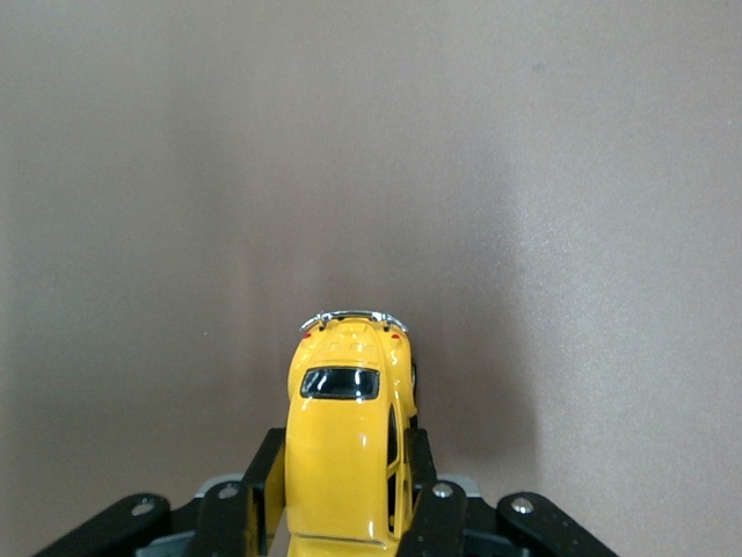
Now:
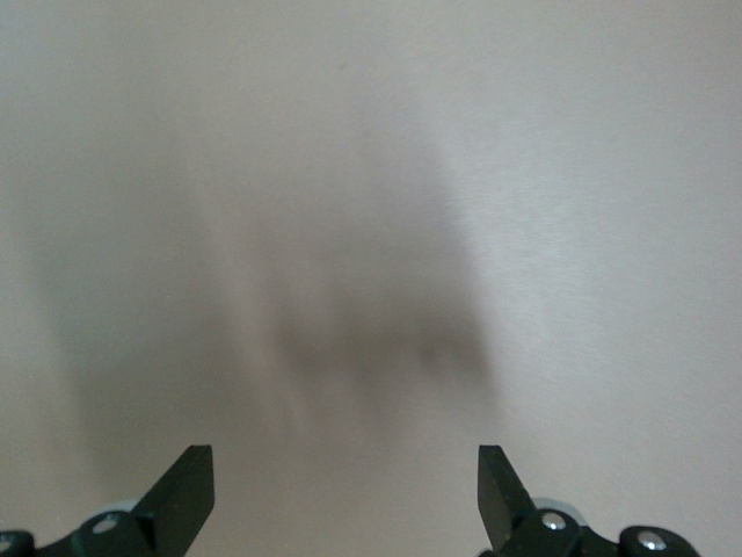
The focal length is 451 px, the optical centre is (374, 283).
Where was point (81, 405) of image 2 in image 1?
[47, 449]
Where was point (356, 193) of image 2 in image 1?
[516, 254]
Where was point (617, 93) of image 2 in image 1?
out of view
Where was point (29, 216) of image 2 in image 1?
[48, 177]
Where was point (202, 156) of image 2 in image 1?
[301, 150]
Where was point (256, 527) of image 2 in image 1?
out of view
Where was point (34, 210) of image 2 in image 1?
[56, 171]
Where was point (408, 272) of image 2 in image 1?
[570, 390]
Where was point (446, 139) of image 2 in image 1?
[677, 208]
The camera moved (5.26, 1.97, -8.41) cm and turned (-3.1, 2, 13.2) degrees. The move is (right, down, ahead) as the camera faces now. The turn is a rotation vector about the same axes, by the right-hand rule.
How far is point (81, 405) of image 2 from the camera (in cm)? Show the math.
In image 1: (47, 449)
Lens distortion: small
With the camera's turn undone = (47, 449) rotated by (3.1, -2, -13.2) degrees = (75, 497)
Disparity in y = 497 - 405 = 92 px
Pixels from centre = 497 - 283 = 214 px
Depth = (focal length * move down - pixels from centre * move ahead) / disparity = (451 * 1.97 - 214 * (-8.41)) / 92 = (888.47 - (-1799.74)) / 92 = 2688.21 / 92 = 29.2 cm
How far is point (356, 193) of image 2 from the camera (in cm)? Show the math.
In image 1: (516, 254)
Lens distortion: small
With the camera's turn undone = (516, 254) rotated by (3.1, -2, -13.2) degrees = (487, 200)
Disparity in x = 487 - 356 = 131 px
Pixels from centre = 487 - 374 = 113 px
Depth = (focal length * move right - pixels from centre * move ahead) / disparity = (451 * 5.26 - 113 * (-8.41)) / 131 = (2372.26 - (-950.33)) / 131 = 3322.59 / 131 = 25.4 cm
